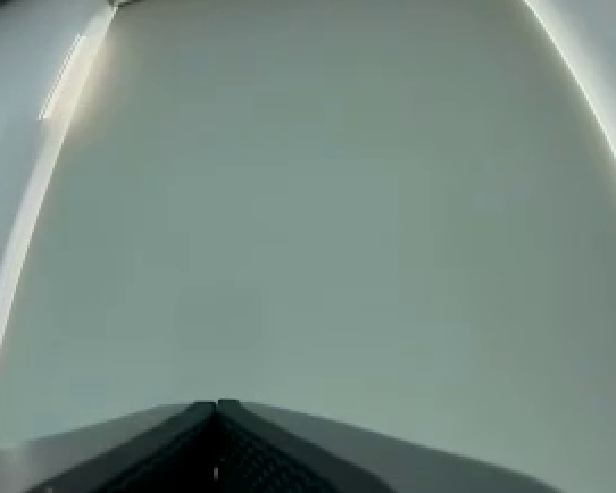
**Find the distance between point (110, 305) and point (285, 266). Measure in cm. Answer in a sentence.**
Point (110, 305) and point (285, 266) sit about 39.1 centimetres from each other.

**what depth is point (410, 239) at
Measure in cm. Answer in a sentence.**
In this image, the depth of point (410, 239) is roughly 69.8 centimetres.

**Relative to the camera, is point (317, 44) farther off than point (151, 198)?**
Yes.

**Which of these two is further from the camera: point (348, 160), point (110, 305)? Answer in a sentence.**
Seen from the camera, of point (348, 160) and point (110, 305) the further one is point (348, 160).

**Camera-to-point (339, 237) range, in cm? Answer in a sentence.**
The camera is separated from point (339, 237) by 70.4 centimetres.

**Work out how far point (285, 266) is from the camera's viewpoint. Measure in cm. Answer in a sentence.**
From the lens, point (285, 266) is about 68.2 centimetres away.

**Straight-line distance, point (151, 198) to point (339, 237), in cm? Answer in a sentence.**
The vector from point (151, 198) to point (339, 237) has a length of 45.0 centimetres.

